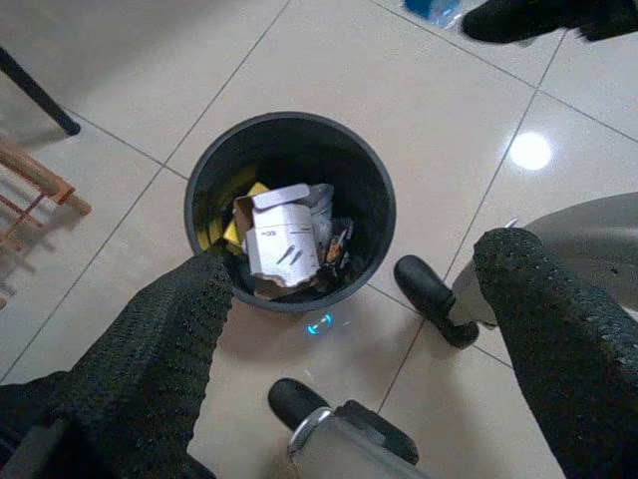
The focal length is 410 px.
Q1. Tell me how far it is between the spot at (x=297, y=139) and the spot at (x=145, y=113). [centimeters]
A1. Roughly 36.9 cm.

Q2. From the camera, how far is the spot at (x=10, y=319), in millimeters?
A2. Estimated at 643 mm.

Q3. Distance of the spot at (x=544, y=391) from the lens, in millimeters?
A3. It's roughly 74 mm from the lens.

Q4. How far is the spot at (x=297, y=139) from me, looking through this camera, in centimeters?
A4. Depth: 54.6 cm.

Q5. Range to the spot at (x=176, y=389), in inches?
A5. The spot at (x=176, y=389) sits about 2.9 in away.

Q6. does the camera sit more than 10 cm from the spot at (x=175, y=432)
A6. No.

